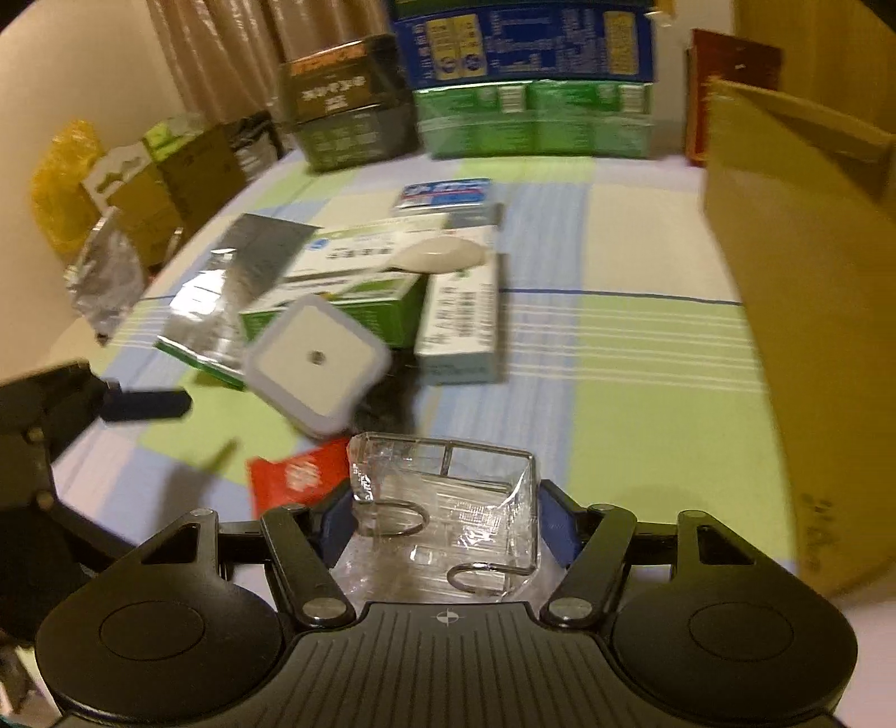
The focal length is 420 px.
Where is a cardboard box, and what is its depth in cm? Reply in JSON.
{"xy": [455, 350], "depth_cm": 21.3}
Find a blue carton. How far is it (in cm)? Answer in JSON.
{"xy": [561, 41], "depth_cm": 30.5}
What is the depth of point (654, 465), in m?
0.177
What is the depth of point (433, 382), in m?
0.230
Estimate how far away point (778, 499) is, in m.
0.147
